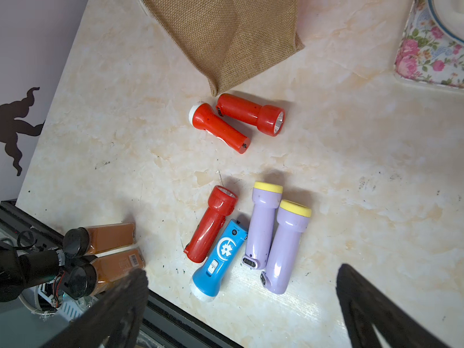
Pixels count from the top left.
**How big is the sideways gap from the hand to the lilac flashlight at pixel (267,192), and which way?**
right: 4 cm

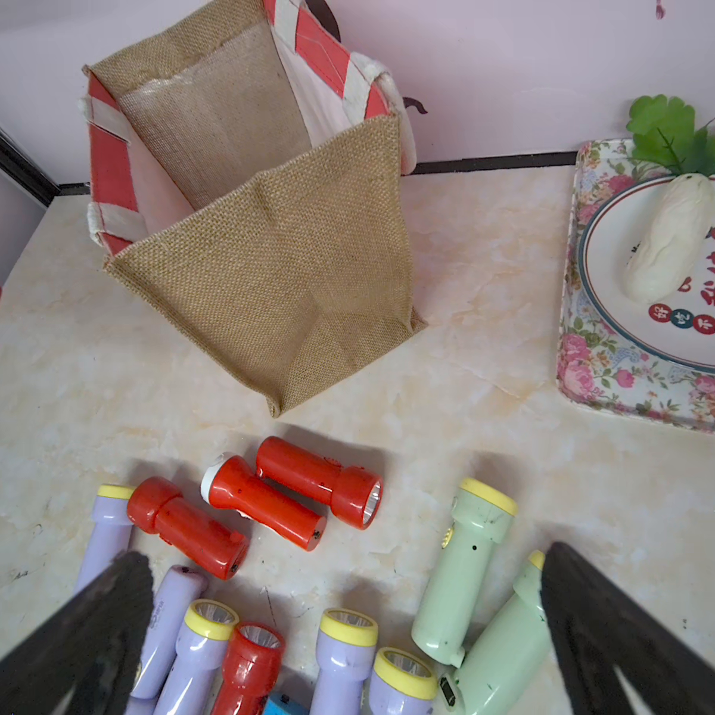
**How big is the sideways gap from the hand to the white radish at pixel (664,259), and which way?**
right: 27 cm

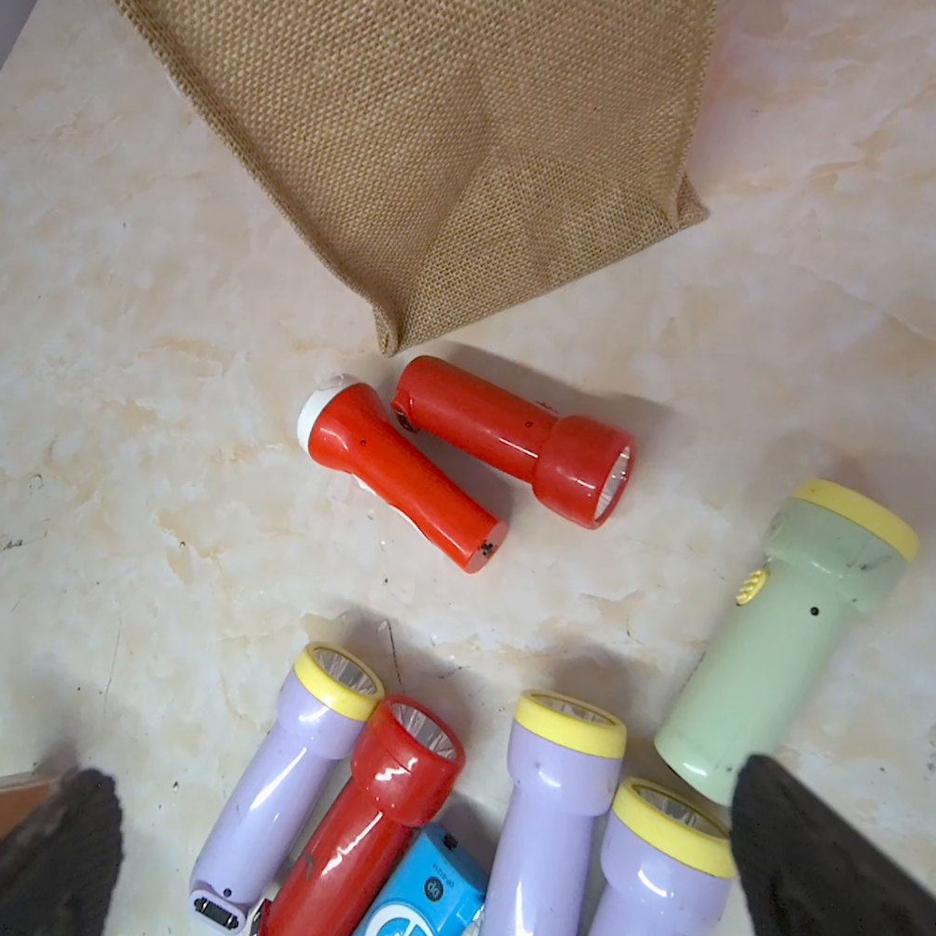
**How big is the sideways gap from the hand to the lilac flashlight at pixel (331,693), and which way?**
left: 4 cm

